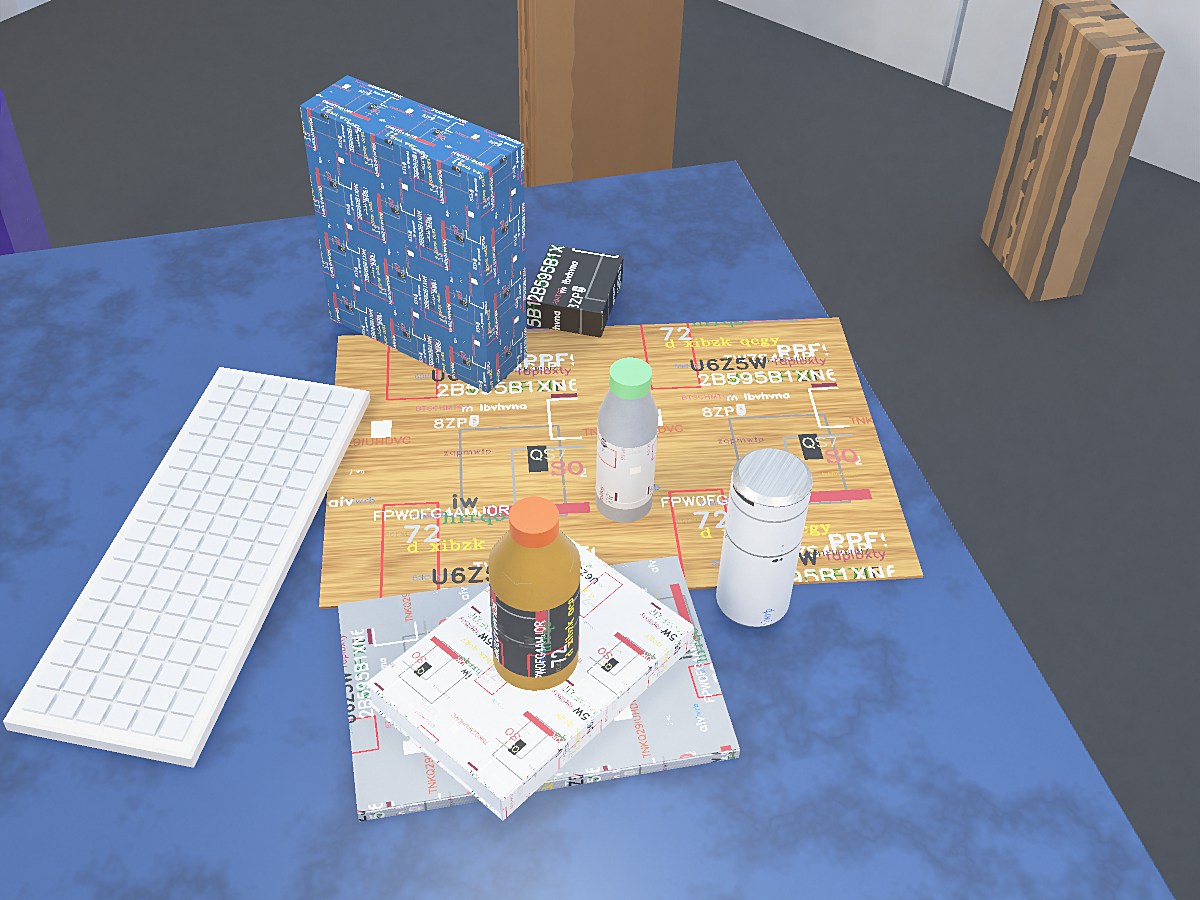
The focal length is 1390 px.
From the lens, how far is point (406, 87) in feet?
10.683

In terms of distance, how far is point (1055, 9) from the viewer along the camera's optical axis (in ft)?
8.151

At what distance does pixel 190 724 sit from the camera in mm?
901

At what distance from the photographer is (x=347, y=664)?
0.945 m

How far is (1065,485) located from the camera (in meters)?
2.383

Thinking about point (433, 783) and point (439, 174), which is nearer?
point (433, 783)

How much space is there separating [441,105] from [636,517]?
234.2 cm

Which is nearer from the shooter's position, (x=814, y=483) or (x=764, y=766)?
(x=764, y=766)

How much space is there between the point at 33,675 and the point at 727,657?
0.470 metres

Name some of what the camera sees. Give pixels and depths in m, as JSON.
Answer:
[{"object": "book", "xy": [514, 722], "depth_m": 0.887}, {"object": "bottle", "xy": [535, 598], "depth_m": 0.838}]

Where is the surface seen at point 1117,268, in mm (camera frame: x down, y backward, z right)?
(-370, -2826, 1055)

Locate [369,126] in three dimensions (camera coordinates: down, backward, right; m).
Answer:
(-0.245, -1.049, -0.174)

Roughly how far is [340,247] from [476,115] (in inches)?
83.33

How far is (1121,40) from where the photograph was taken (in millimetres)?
2398

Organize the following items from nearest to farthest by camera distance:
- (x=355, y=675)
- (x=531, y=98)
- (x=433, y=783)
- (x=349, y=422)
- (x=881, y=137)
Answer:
(x=433, y=783) < (x=355, y=675) < (x=349, y=422) < (x=531, y=98) < (x=881, y=137)

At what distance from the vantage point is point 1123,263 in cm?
283.9

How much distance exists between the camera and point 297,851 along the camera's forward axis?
85.9cm

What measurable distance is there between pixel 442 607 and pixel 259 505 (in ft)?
0.553
